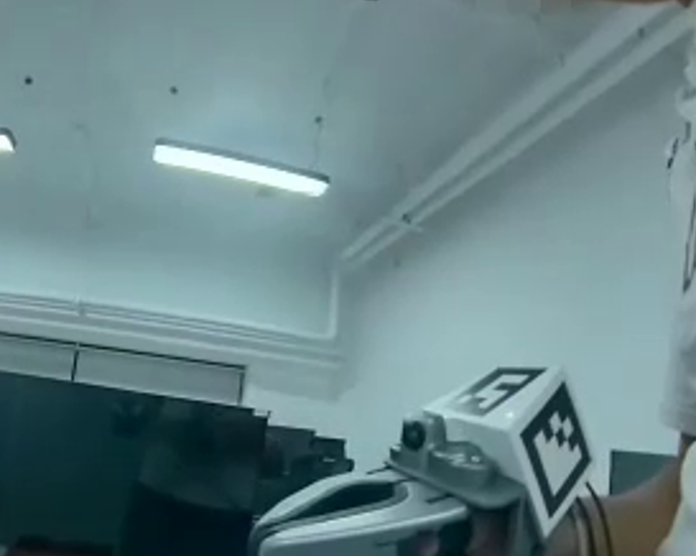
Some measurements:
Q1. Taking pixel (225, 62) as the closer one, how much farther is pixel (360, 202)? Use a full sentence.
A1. The front-to-back separation from pixel (225, 62) back to pixel (360, 202) is 1.42 metres.

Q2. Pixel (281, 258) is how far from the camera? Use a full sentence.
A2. In camera coordinates, pixel (281, 258) has a depth of 3.90 metres.

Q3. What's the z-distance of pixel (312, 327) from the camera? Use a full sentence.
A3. The range from the camera to pixel (312, 327) is 3.83 metres.

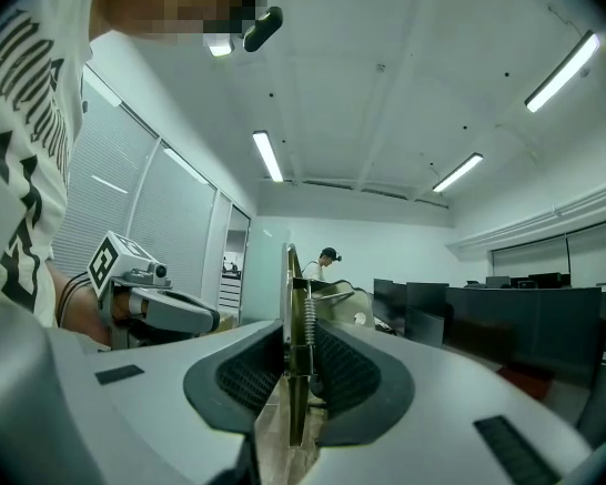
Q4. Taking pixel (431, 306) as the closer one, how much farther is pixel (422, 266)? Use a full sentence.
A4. The front-to-back separation from pixel (431, 306) back to pixel (422, 266) is 2.27 metres.

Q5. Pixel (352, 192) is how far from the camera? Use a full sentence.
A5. In camera coordinates, pixel (352, 192) has a depth of 3.88 metres.

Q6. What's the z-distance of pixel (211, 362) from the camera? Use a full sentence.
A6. The range from the camera to pixel (211, 362) is 0.05 metres.

